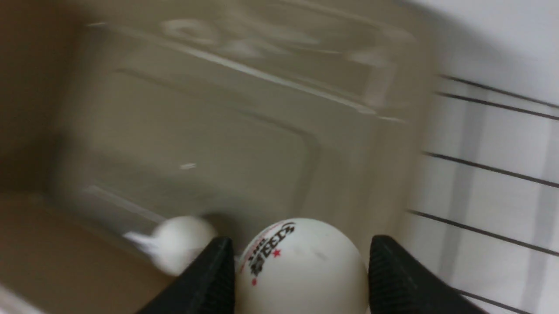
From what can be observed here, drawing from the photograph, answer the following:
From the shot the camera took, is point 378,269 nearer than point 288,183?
Yes

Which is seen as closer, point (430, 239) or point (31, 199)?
point (430, 239)

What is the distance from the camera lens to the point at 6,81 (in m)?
0.292

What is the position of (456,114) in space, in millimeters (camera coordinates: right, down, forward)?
(121, -32, 272)

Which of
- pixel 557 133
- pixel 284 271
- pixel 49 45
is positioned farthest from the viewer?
pixel 49 45

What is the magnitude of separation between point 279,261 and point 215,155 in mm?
227

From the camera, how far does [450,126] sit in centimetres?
27.2

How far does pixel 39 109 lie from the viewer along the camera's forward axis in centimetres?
32.6

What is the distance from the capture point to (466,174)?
26.3 cm

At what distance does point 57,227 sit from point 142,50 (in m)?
0.166

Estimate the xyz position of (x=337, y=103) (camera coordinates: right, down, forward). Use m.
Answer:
(0.043, -0.043, 0.296)

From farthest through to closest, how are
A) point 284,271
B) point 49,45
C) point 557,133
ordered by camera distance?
point 49,45, point 557,133, point 284,271

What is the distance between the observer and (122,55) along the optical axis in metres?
0.354

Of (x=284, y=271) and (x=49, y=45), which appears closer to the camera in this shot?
(x=284, y=271)

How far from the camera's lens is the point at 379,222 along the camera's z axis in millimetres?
278

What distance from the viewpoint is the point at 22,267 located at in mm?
258

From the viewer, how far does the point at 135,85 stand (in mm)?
347

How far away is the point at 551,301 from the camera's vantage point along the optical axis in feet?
0.795

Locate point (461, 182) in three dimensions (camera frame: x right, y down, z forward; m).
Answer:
(0.120, 0.014, 0.262)

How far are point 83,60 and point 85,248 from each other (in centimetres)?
16.3

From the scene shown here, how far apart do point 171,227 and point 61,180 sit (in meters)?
0.129

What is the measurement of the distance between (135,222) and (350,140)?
18.7 cm
